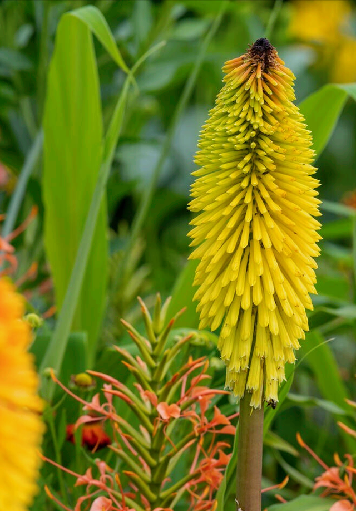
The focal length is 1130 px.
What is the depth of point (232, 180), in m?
0.47
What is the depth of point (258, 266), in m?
0.46
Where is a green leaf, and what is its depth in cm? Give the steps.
Location: (87, 239)
Edges: (45, 395), (157, 44)
Apparent size = sqrt((157 - 45)**2 + (395 - 44)**2) = 368 px
Real size ~ 20.0 cm
Distance from the camera = focal length * real size / apparent size = 1130 * 20.0 / 368 = 61.4 cm
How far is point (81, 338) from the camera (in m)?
0.66
